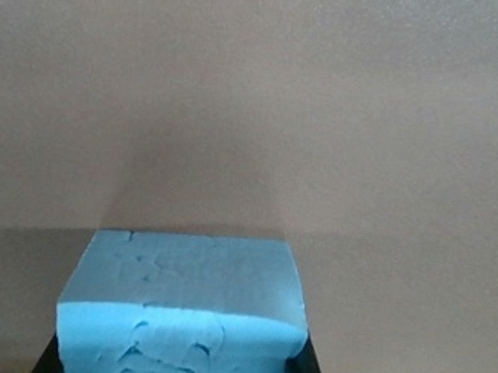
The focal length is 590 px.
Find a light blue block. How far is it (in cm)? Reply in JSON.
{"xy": [180, 328], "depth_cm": 13.3}
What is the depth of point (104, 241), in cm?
17.4
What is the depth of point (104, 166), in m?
0.18
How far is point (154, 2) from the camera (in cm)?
16.8
